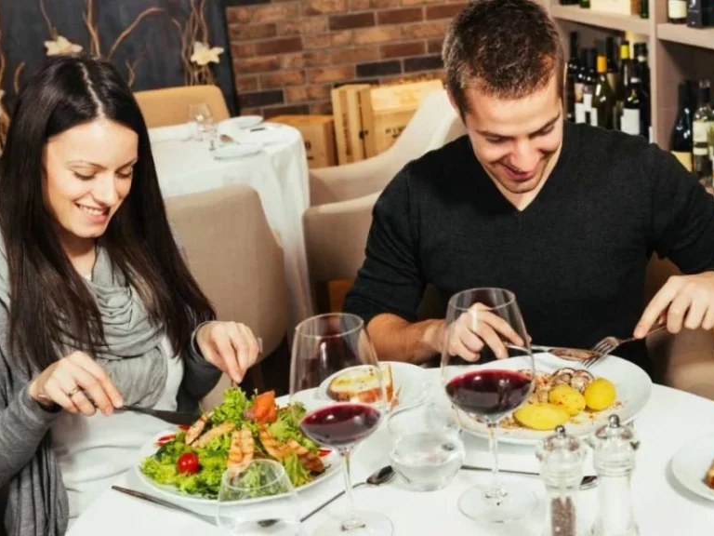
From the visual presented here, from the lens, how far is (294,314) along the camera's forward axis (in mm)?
3739

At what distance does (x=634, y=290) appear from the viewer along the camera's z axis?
6.06 ft

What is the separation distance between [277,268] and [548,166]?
141 centimetres

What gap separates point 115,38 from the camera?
5.50m

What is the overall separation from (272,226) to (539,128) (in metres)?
2.27

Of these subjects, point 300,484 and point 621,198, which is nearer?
point 300,484

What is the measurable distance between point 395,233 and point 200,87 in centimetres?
313

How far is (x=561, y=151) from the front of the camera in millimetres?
1842

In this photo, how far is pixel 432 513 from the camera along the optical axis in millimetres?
1229

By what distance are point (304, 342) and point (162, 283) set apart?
71 centimetres

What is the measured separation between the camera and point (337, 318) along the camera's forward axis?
3.90 feet

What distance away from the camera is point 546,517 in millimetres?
1135

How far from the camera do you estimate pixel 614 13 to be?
3.37 meters

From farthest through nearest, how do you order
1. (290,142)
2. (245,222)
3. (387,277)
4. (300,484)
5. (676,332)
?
(290,142), (245,222), (387,277), (676,332), (300,484)

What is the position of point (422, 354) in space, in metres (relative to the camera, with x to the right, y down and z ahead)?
(0.11, 0.14, 1.75)

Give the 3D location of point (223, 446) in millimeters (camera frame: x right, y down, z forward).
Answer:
(-164, 219, 1344)

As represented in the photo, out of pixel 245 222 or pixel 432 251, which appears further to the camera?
pixel 245 222

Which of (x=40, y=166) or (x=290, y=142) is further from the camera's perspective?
(x=290, y=142)

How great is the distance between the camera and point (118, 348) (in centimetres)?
176

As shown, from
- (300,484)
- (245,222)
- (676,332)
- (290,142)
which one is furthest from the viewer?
(290,142)

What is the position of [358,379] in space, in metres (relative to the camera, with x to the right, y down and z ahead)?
(0.00, 0.12, 1.15)

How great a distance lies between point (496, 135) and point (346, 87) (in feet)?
12.4

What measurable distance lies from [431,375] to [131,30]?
4343 mm
